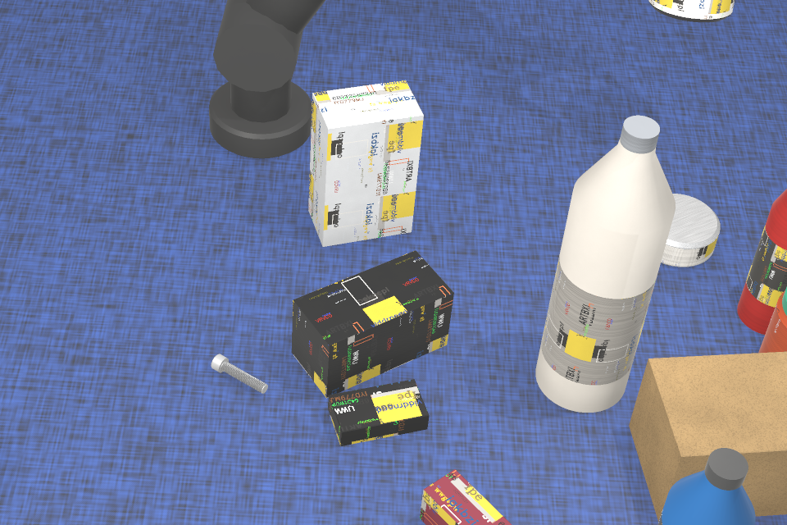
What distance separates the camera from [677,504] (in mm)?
1090

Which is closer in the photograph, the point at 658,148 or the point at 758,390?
the point at 758,390

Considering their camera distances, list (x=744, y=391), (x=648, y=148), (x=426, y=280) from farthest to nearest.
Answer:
(x=426, y=280) → (x=744, y=391) → (x=648, y=148)

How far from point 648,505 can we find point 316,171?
470 millimetres

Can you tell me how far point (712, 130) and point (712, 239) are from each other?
0.230 meters

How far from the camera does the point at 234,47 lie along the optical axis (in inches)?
57.92

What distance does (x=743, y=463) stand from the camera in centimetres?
106.0

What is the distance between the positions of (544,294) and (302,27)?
37.7cm

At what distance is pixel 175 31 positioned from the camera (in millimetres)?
1726

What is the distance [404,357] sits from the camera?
4.453 ft

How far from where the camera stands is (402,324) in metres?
1.320

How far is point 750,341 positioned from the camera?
1.418m

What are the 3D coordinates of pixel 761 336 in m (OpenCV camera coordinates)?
(0.371, 0.075, 1.424)

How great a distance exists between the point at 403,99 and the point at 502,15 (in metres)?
0.444

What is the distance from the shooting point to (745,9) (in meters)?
1.845

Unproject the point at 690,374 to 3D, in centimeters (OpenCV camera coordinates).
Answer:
(26.3, 9.9, 125.1)

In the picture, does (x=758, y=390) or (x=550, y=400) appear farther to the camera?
(x=550, y=400)
